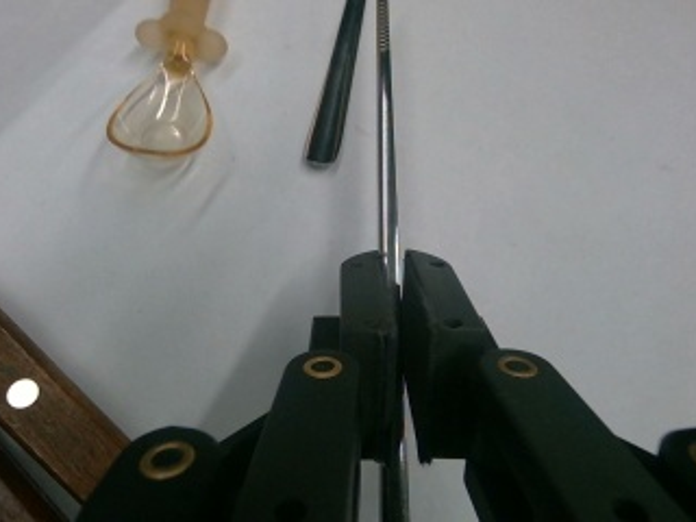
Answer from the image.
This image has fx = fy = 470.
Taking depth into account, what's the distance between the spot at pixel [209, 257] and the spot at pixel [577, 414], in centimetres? 9.8 centimetres
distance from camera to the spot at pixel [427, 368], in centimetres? 7.7 centimetres
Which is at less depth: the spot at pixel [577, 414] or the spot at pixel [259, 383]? the spot at pixel [577, 414]
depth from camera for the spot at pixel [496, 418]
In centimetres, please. 6.3 centimetres
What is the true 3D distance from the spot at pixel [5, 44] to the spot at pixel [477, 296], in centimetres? 16.7 centimetres
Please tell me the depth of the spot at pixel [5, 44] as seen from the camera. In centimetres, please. 15.0 centimetres
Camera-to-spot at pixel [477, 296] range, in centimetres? 13.5 centimetres
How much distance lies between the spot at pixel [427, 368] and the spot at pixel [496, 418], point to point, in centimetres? 1.6 centimetres
